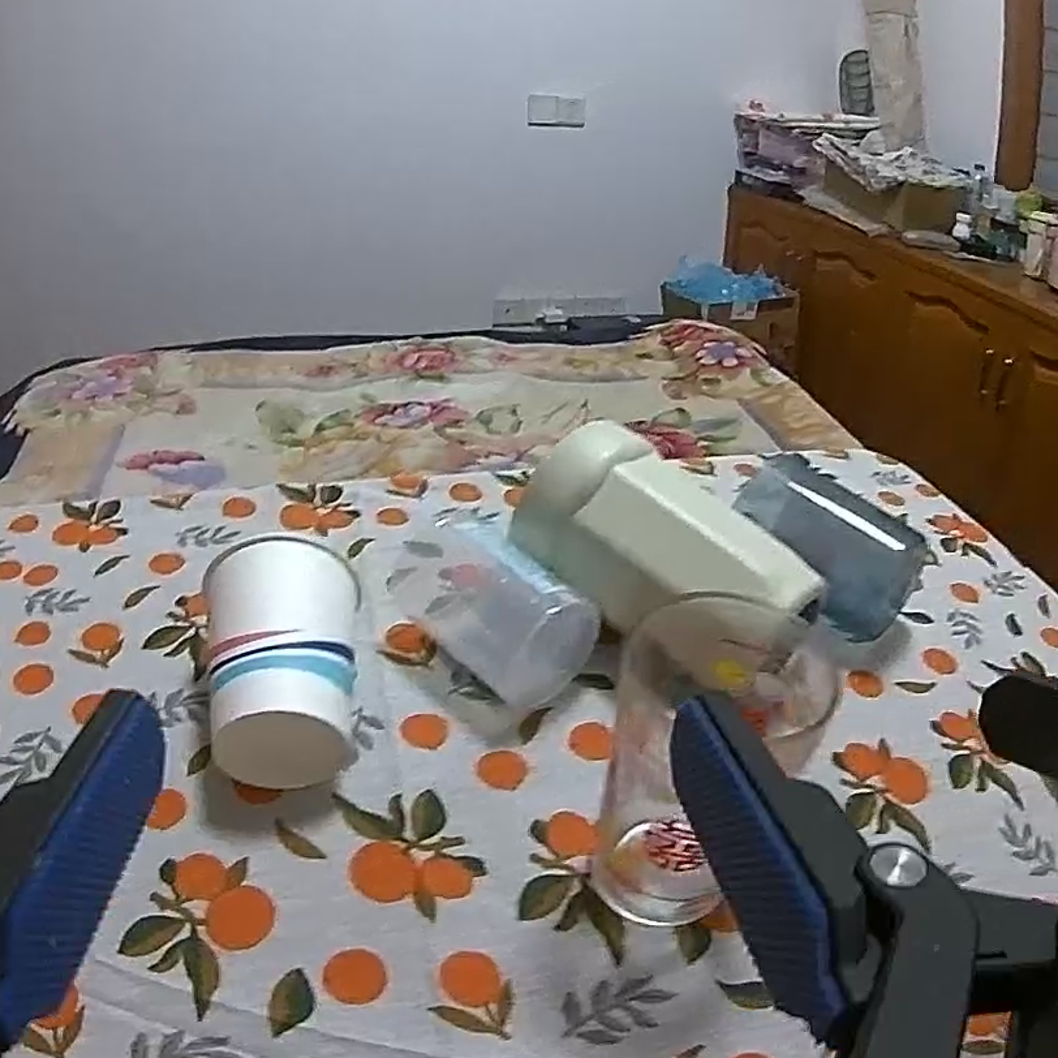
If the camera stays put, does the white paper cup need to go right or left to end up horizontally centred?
right
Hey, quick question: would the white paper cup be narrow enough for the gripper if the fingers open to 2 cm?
no
